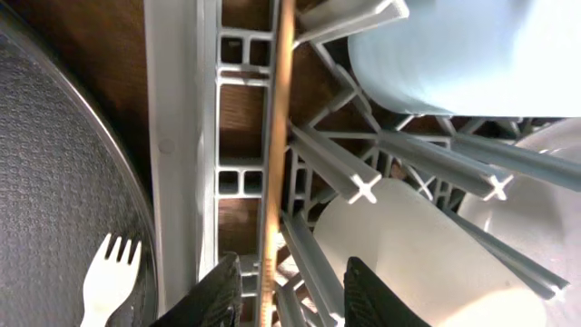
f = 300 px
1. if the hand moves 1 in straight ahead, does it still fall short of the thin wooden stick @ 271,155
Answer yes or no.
Yes.
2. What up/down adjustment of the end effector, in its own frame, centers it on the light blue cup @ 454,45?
Up: 67 mm.
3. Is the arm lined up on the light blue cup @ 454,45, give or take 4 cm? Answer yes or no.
No.
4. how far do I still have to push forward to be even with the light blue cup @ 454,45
Approx. 24 mm.
